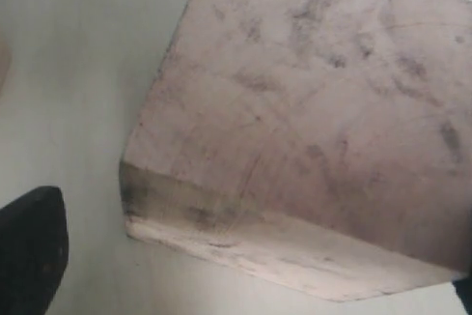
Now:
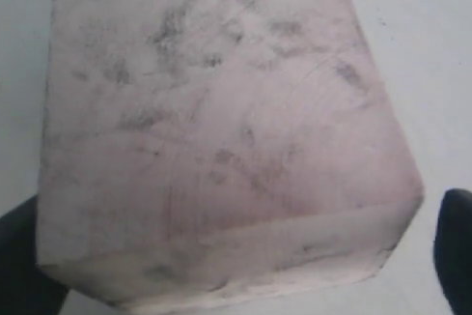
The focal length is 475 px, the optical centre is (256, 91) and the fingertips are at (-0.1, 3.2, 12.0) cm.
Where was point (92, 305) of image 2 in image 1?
[112, 204]
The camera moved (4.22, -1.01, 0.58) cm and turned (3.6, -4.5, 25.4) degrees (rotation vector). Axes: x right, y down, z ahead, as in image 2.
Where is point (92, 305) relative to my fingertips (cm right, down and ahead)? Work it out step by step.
Match in image 1: (112, 204)
Lens distortion: small
Without the rotation = (112, 204) rotated by (-3.6, 4.5, -25.4) degrees = (217, 276)
Shift in x = 217 − 92 = 125 px
Pixels from centre = 217 − 256 = -39 px
Depth = (focal length × move right − pixels from centre × move ahead) / shift = (475 × 4.22 − (-39) × 0.58) / 125 = (2004.5 − (-22.62)) / 125 = 2027.12 / 125 = 16.2 cm
Right of the camera = (x − centre x) × depth / focal length = (92 − 256) × 16.2 / 475 = -5.6 cm
Down from the camera = (y − centre y) × depth / focal length = (305 − 91) × 16.2 / 475 = 7.3 cm
Offset = (right, down, depth) − fingertips = (-5.6, 7.3, 16.2) − (-0.1, 3.2, 12.0) = (-5.5, 4.1, 4.2) cm
Between the fingers? no
